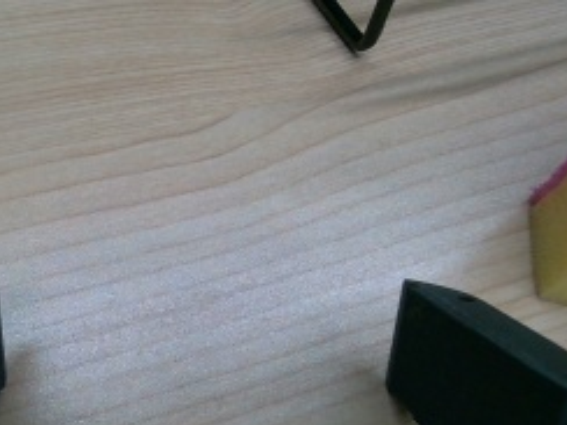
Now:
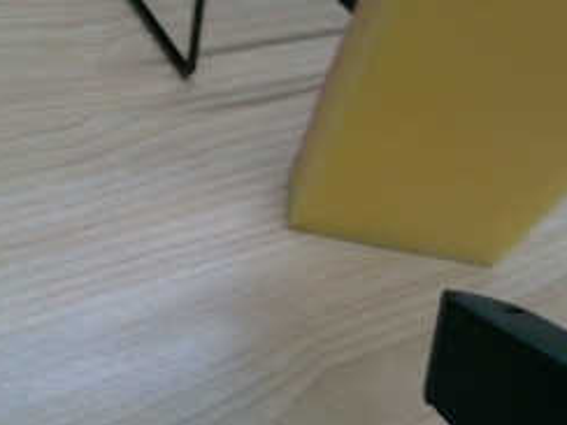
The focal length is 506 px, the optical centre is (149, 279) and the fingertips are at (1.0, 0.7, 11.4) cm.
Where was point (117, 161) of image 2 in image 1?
[273, 183]
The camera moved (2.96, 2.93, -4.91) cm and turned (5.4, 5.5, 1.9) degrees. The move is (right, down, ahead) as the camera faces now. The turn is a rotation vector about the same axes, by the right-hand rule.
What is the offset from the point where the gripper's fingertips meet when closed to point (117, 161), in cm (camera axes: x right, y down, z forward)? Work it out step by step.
Same point in image 1: (273, 183)
Lens distortion: small
With the camera's turn undone = (273, 183) rotated by (-5.4, -5.5, -1.9) degrees = (219, 230)
Shift in x = 219 - 117 = 102 px
Pixels from centre = 219 - 149 = 70 px
Depth = (focal length * move right - pixels from centre * move ahead) / shift = (506 * 2.96 - 70 * (-4.91)) / 102 = (1497.76 - (-343.7)) / 102 = 1841.46 / 102 = 18.1 cm
Right of the camera = (x - centre x) * depth / focal length = (117 - 149) * 18.1 / 506 = -1.1 cm
Down from the camera = (y - centre y) * depth / focal length = (161 - 279) * 18.1 / 506 = -4.2 cm
Offset = (right, down, depth) - fingertips = (-1.1, -4.2, 18.1) - (1.0, 0.7, 11.4) = (-2.1, -4.9, 6.7) cm
Between the fingers? no
